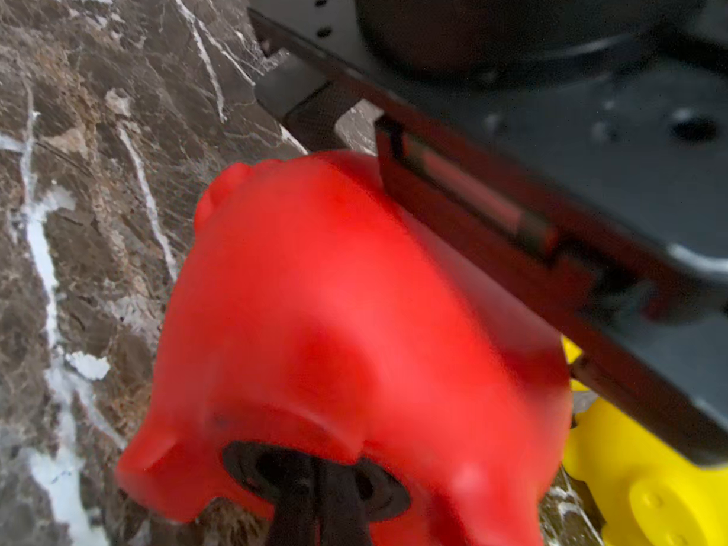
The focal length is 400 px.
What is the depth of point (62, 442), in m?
0.112
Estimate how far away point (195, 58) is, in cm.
24.4
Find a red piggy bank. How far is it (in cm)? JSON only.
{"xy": [347, 347], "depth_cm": 7.1}
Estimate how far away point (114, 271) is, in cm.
14.6
